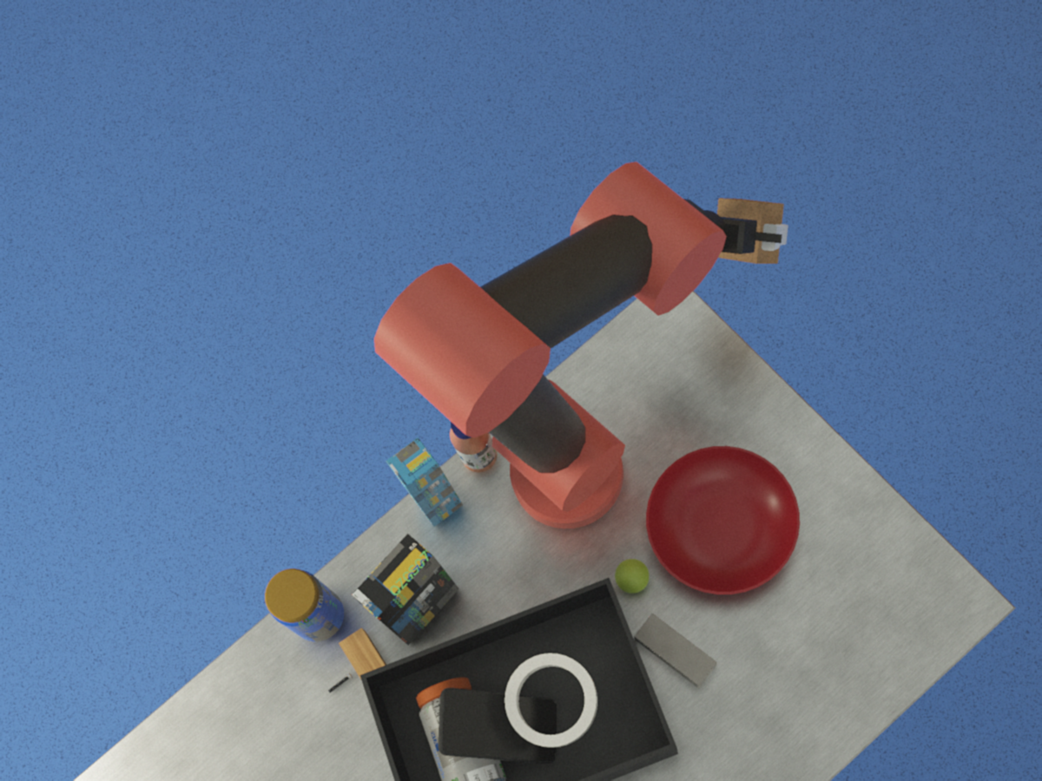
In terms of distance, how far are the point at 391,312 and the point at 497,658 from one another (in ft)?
2.062

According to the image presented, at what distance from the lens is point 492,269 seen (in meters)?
2.749

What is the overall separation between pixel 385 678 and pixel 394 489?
92.5cm

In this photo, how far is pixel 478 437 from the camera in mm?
1735

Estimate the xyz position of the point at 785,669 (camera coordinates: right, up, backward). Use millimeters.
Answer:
(300, -316, -1713)

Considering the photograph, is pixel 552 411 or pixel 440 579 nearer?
pixel 552 411

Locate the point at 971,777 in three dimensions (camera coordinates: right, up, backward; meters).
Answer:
(0.707, -0.607, -2.373)

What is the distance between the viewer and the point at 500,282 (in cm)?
130.5

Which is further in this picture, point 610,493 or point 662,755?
point 610,493

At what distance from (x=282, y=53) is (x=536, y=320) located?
1826mm

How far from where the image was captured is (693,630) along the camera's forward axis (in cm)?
173.9

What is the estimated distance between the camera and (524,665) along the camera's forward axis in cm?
167.1

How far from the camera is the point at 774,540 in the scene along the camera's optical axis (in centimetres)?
174.9

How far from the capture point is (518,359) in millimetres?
1234

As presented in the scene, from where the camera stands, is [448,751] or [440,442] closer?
[448,751]

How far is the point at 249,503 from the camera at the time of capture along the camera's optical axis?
2.658 m

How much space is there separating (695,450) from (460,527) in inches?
11.60
